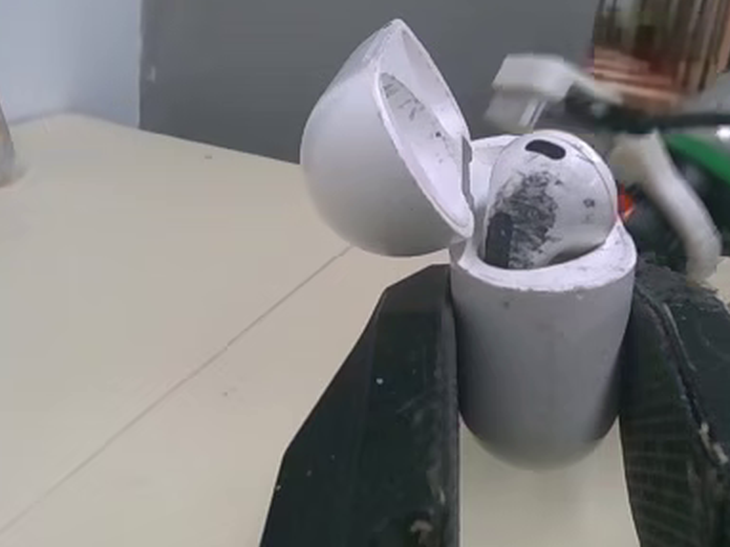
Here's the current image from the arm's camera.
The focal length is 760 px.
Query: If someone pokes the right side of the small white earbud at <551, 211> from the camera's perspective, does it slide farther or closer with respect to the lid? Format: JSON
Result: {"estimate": "closer"}
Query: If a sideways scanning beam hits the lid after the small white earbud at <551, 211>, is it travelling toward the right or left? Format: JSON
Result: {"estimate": "left"}
